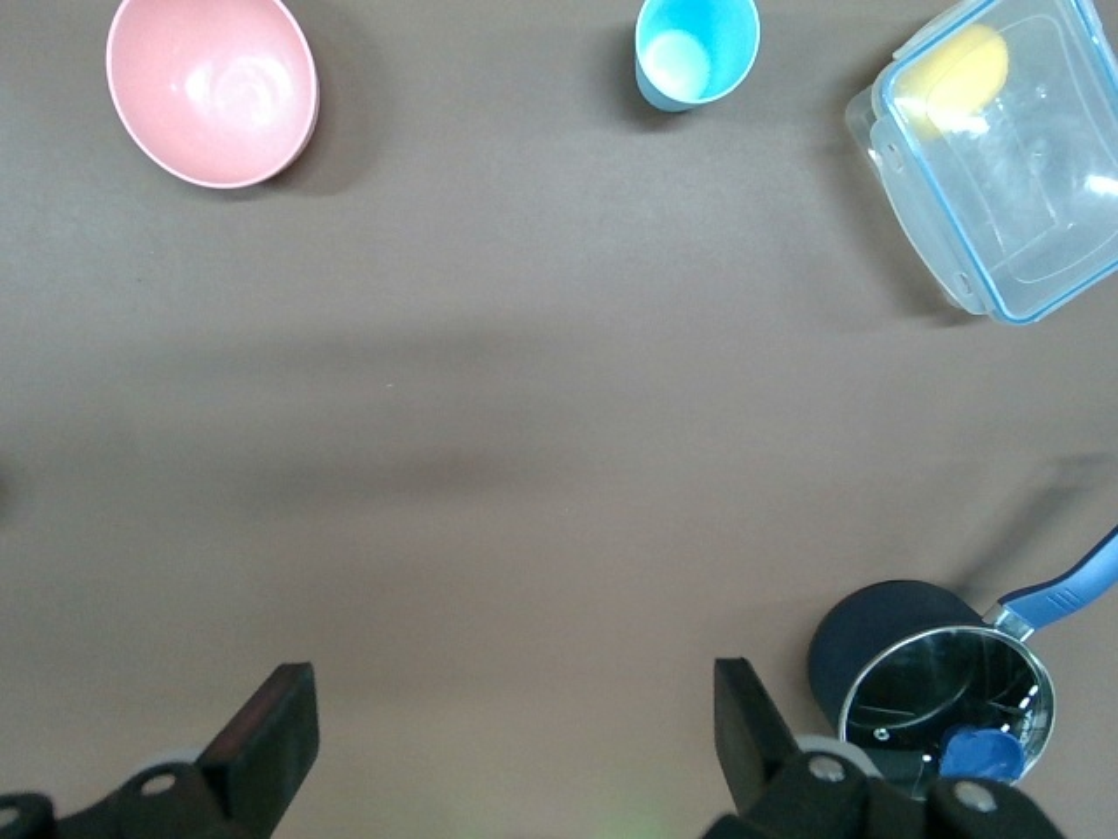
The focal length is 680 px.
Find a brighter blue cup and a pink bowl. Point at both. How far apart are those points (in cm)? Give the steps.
Brighter blue cup: pixel (696, 44), depth ≈ 47.5 cm
Pink bowl: pixel (212, 77), depth ≈ 46.9 cm
Offset across the image ≈ 34.1 cm
Depth offset = 47.5 - 46.9 = 0.6 cm
Total distance = √(offset across the image² + depth offset²) = √(34.1² + 0.6²) = 34.1 cm
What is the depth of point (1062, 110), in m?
0.442
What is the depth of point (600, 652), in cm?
60.4
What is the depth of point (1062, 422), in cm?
55.3
